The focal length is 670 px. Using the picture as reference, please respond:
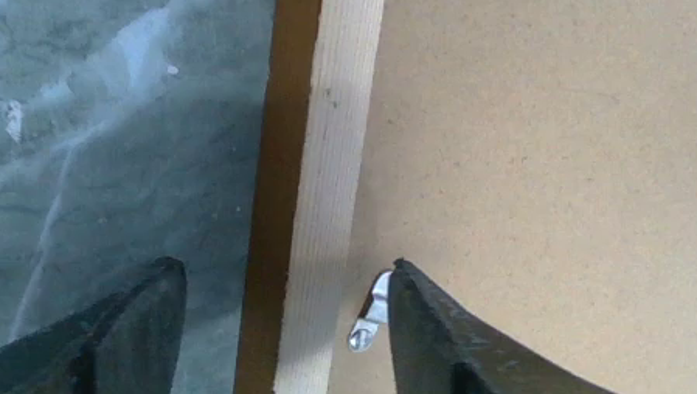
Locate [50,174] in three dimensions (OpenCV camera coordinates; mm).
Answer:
(-59, -4, 130)

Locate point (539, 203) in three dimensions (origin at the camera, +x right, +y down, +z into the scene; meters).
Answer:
(0.056, 0.002, 0.200)

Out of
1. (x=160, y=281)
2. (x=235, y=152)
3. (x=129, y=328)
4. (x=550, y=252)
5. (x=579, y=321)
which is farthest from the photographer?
(x=579, y=321)

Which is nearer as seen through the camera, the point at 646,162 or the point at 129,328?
the point at 129,328

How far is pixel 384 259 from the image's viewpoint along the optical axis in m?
0.174

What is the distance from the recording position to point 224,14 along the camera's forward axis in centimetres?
13.8

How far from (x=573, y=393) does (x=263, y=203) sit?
0.296 feet

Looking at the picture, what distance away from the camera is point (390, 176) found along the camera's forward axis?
6.53 inches

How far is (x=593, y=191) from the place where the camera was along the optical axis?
212mm

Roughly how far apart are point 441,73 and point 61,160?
0.090m

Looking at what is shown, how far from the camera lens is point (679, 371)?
0.900 ft

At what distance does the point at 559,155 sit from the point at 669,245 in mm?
74

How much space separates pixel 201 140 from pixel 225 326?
48 millimetres

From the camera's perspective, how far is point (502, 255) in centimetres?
19.8

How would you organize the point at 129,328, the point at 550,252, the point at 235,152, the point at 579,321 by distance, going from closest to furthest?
the point at 129,328 → the point at 235,152 → the point at 550,252 → the point at 579,321

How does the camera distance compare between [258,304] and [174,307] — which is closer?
[174,307]

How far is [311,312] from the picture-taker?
6.10 inches

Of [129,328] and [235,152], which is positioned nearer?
[129,328]

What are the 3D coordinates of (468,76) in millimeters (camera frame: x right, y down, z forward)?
(30, -30, 169)

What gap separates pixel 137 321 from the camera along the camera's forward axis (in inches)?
4.16

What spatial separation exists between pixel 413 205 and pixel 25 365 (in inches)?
4.28

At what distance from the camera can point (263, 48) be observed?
146 millimetres

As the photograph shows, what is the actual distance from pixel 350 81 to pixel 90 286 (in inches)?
2.78
